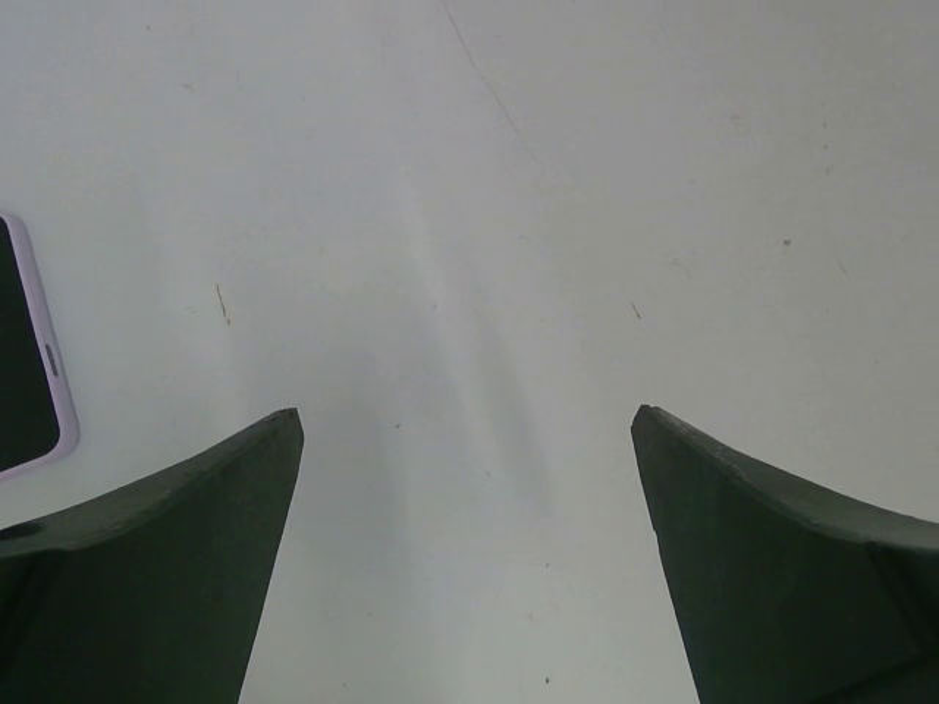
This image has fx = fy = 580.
Q: How far are the pincers' tips from the phone? Round it.
A: 28 centimeters
